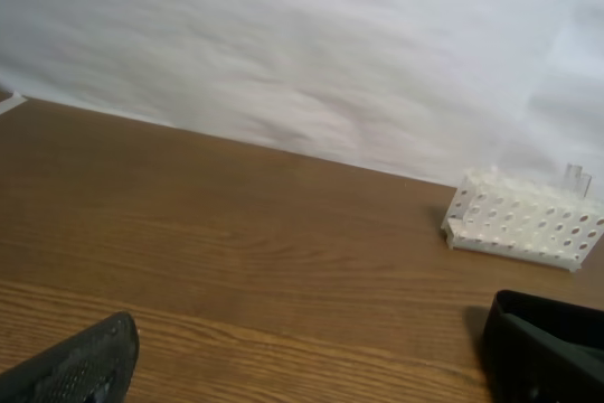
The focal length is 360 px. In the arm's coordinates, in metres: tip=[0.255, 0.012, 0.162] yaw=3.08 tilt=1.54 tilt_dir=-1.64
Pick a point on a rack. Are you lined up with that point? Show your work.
Rack: at (527, 221)
Spot straight below the gripper: below the picture
Offset right in the picture ≈ 0.279 m
Offset up in the picture ≈ 0.335 m
Picture right, in the arm's axes = (cos(yaw), sin(yaw)) = (cos(3.08), sin(3.08)) = (-0.998, 0.062)
Picture up, in the arm's axes = (-sin(yaw), cos(yaw)) = (-0.062, -0.998)
Move = offset right * picture right + offset up * picture up = 0.279 * (-0.998, 0.062) + 0.335 * (-0.062, -0.998) = (-0.299, -0.317) m
Target = tip + move = (0.255, 0.012) + (-0.299, -0.317) = (-0.044, -0.305) m
Length of the move = sqrt((-0.299)^2 + (-0.317)^2) = 0.436 m
Lined up (within 0.02 m)? 0.436 >= 0.02, so no
